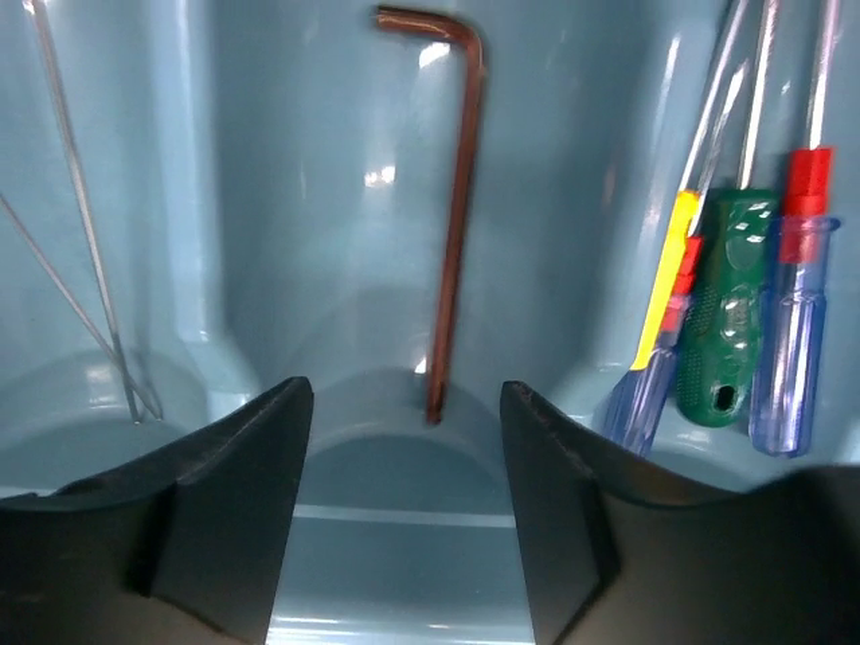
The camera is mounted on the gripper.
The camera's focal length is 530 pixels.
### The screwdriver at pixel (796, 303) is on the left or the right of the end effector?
Right.

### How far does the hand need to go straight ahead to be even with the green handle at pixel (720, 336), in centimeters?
Approx. 4.6 centimeters.

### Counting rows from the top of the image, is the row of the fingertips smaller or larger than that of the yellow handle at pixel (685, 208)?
Larger.

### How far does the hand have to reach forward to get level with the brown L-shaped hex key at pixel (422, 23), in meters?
Approx. 0.104 meters.

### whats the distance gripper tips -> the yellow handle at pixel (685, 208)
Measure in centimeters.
Approx. 12.1 centimeters.

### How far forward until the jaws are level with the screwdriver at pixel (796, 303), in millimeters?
Approx. 49 millimeters.

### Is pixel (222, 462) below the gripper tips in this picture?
Yes.

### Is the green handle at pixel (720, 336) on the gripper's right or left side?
Right.

